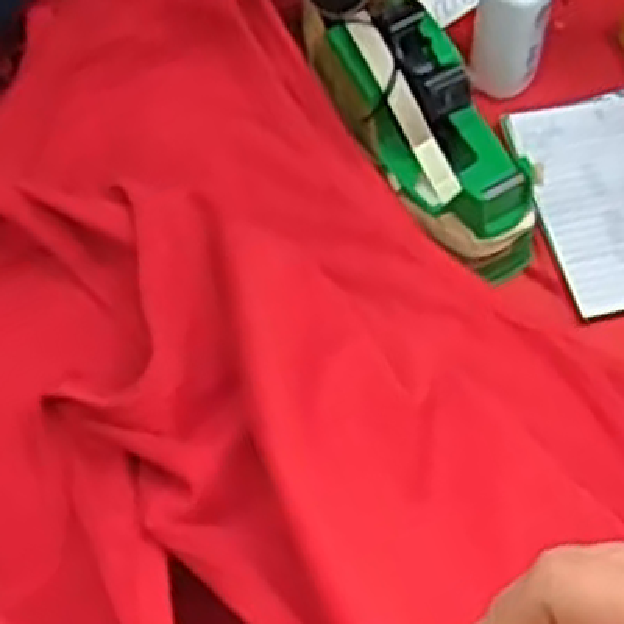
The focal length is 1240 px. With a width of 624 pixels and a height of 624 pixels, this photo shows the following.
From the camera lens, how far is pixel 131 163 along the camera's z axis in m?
0.670

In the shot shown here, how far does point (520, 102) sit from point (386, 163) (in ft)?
0.383

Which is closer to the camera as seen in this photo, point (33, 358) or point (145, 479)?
point (145, 479)

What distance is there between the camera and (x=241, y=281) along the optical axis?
57.7 centimetres

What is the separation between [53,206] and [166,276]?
6.6cm

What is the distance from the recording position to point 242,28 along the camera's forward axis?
0.650 m

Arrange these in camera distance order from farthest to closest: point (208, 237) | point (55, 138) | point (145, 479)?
point (55, 138) > point (208, 237) > point (145, 479)

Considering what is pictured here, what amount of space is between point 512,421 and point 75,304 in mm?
223

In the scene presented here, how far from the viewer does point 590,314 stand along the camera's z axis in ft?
2.140

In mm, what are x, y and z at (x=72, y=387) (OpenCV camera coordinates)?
(-108, 34, 564)

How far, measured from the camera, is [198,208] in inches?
24.47

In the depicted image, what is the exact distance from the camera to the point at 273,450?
490 mm

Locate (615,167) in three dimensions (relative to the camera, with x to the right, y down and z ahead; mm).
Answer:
(171, -81, 696)

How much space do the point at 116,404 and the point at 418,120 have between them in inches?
8.70

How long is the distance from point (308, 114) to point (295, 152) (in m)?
0.023

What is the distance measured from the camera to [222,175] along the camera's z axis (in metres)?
0.658

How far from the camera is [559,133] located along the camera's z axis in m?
0.707

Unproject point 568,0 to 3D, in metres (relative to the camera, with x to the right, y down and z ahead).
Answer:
(0.157, -0.190, 0.764)

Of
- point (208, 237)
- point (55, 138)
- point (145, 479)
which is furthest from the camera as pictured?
point (55, 138)

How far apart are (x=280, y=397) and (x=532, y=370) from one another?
0.140 metres

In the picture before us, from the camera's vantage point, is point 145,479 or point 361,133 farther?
point 361,133

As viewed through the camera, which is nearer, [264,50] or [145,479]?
[145,479]

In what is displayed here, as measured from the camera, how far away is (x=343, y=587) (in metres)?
0.433
